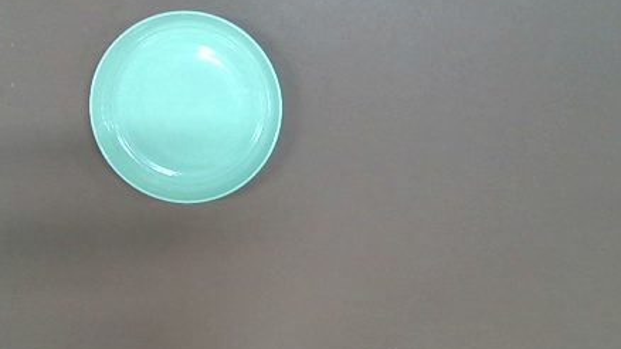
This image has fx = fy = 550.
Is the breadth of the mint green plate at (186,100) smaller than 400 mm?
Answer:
Yes
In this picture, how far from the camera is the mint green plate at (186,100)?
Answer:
About 58.5 cm from the camera.
